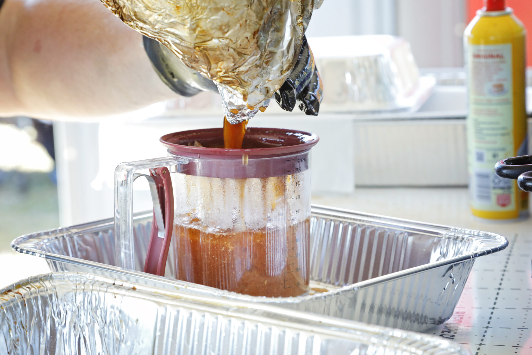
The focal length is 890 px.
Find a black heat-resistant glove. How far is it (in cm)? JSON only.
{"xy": [301, 85], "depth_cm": 79.8}
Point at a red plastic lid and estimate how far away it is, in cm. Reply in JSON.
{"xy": [244, 159], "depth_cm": 74.7}
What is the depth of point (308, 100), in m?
0.81
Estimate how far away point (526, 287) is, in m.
0.85
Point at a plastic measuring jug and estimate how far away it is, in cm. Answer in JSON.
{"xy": [226, 211], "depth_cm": 75.3}
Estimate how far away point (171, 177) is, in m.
0.78
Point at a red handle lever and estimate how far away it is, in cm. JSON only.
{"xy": [167, 214], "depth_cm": 77.4}
